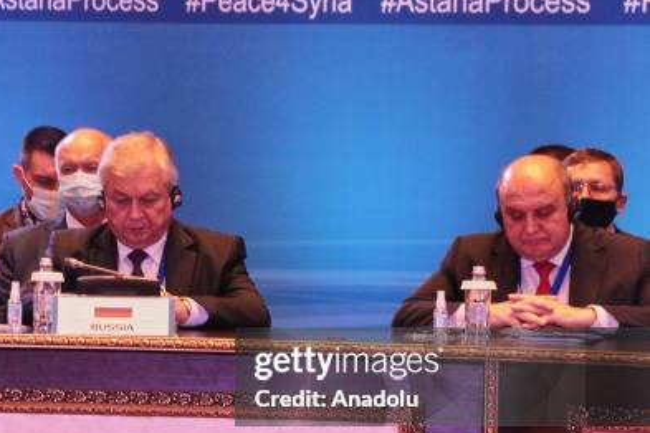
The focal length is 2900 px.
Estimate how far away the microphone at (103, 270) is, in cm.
754.8
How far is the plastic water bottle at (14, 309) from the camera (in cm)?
783.0
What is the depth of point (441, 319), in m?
8.026
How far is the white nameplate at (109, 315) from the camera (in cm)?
718.8
